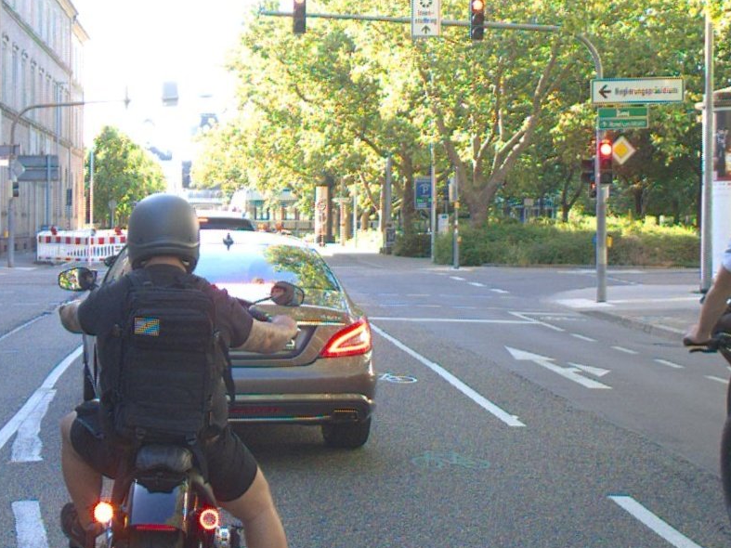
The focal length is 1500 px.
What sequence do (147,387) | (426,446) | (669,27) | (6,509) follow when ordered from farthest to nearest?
(669,27), (426,446), (6,509), (147,387)

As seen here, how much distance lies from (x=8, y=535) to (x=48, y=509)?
751 millimetres

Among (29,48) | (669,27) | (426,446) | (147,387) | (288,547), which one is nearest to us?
(147,387)

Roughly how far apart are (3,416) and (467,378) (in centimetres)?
517

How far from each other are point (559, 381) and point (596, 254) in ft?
125

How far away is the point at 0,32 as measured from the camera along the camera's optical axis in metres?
59.3

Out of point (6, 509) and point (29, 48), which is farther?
point (29, 48)

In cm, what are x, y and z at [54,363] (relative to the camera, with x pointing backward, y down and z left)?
(-1619, 94, 339)

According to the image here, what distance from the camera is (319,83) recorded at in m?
71.3

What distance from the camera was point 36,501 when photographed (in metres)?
8.16

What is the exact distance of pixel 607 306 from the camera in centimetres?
2923

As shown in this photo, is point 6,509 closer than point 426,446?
Yes

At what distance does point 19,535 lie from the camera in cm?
724

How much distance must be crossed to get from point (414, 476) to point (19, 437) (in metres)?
3.21

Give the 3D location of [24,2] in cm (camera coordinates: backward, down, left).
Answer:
(-6818, -1198, 1579)

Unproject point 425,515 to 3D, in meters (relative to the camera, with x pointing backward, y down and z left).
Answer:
(-8.05, 1.22, -0.32)

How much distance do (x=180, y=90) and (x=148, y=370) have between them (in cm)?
4734

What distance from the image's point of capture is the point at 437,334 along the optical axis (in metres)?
21.2

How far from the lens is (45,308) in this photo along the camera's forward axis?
2691 cm

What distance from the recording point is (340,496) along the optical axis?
859cm

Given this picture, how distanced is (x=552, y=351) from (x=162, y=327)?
47.6 feet

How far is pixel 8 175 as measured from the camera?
62.4m
